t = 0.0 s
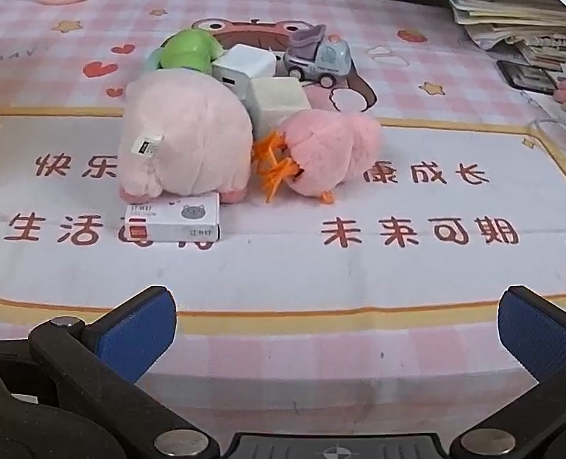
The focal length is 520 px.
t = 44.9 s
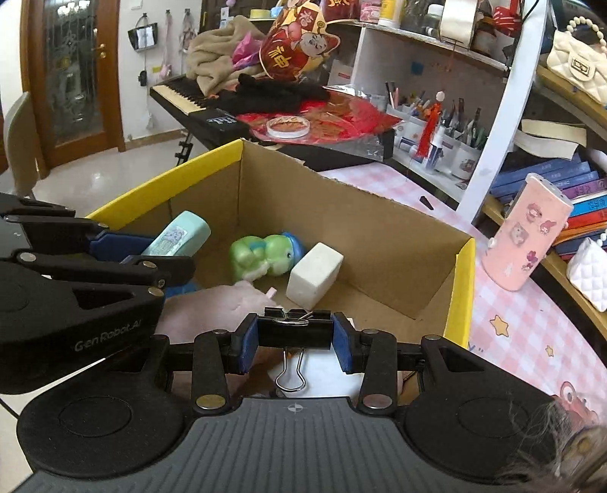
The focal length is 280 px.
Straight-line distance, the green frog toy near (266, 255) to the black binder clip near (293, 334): 0.142 m.
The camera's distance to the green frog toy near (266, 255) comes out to 0.260 m.
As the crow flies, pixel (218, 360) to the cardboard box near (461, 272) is 0.176 m.
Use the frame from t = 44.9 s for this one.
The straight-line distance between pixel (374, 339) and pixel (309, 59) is 0.750 m.
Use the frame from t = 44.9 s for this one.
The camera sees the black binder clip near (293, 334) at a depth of 0.125 m.
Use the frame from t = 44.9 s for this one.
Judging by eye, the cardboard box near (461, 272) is 0.178 m from the camera.
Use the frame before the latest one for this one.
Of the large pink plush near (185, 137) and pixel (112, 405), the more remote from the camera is the large pink plush near (185, 137).
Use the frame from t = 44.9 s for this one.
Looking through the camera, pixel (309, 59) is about 0.618 m away.
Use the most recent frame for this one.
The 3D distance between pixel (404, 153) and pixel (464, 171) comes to 0.154 m.
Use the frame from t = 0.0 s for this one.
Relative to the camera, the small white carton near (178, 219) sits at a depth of 0.293 m.
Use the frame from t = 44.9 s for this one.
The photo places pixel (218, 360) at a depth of 0.076 m.
